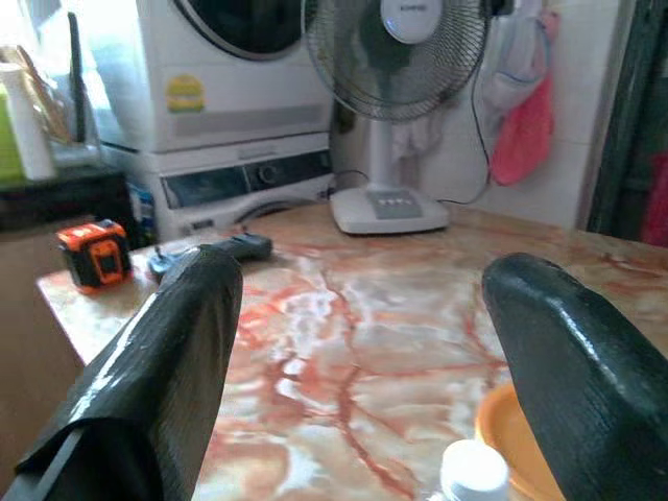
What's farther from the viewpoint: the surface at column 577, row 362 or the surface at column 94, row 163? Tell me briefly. Farther: the surface at column 94, row 163
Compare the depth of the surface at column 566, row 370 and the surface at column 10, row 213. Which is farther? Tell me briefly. The surface at column 10, row 213, it's more distant.
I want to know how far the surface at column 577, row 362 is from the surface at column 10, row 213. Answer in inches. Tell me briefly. About 43.8 inches.
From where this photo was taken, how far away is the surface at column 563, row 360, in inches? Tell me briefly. About 2.8 inches from the camera.
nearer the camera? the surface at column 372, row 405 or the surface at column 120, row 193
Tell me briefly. Closer: the surface at column 372, row 405
